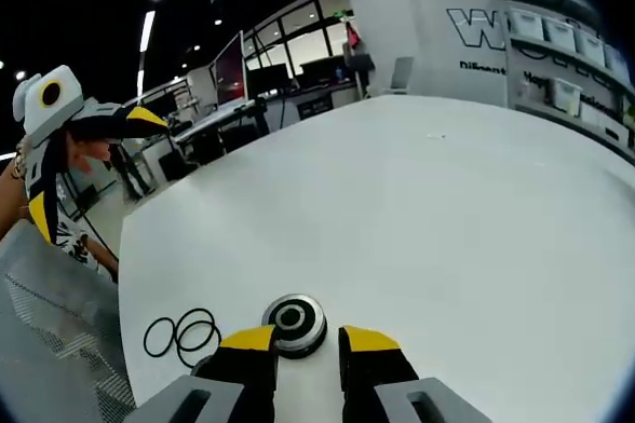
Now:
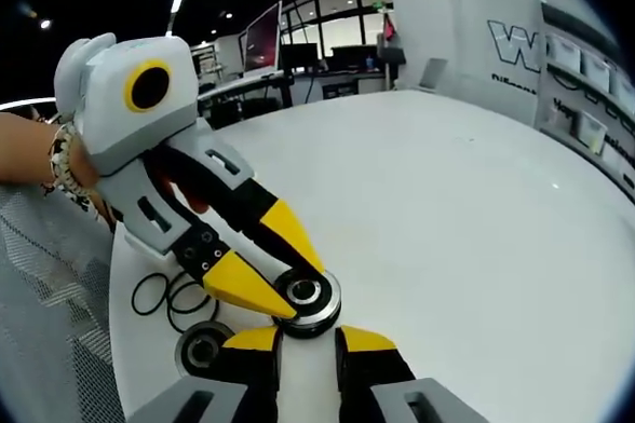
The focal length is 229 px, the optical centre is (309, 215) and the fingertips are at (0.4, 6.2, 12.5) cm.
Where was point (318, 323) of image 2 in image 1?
[307, 344]
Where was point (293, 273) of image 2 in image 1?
[280, 302]
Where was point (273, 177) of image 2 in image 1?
[259, 209]
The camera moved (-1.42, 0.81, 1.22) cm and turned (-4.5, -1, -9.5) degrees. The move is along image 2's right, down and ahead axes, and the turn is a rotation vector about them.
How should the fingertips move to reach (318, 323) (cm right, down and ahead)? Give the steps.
Same point in image 1: (307, 344)
Lens distortion: too large to triangulate
Depth ≈ 11.2 cm
Right of the camera ≈ 0.5 cm
Down from the camera ≈ 5.8 cm
Offset = (right, down, depth) − fingertips = (0.5, 5.8, 11.2) − (0.4, 6.2, 12.5) = (0.1, -0.4, -1.3) cm
Between the fingers? yes
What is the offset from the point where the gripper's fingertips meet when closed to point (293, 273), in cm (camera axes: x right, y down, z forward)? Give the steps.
Same point in image 1: (280, 302)
Lens distortion: small
With the camera's turn undone = (280, 302) rotated by (4.5, 1, 9.5) degrees = (273, 276)
Parallax in x = 273 − 293 = -20 px
Pixels from centre = 273 − 309 = -36 px
Depth = (focal length × move right − pixels from centre × move ahead) ÷ parallax = (229 × (-1.42) − (-36) × 1.22) ÷ (-20) = (-325.18 − (-43.92)) ÷ (-20) = -281.26 ÷ (-20) = 14.1 cm
Right of the camera = (x − centre x) × depth ÷ focal length = (293 − 309) × 14.1 ÷ 229 = -1.0 cm
Down from the camera = (y − centre y) × depth ÷ focal length = (273 − 215) × 14.1 ÷ 229 = 3.6 cm
Offset = (right, down, depth) − fingertips = (-1.0, 3.6, 14.1) − (0.4, 6.2, 12.5) = (-1.4, -2.6, 1.6) cm
Between the fingers? no
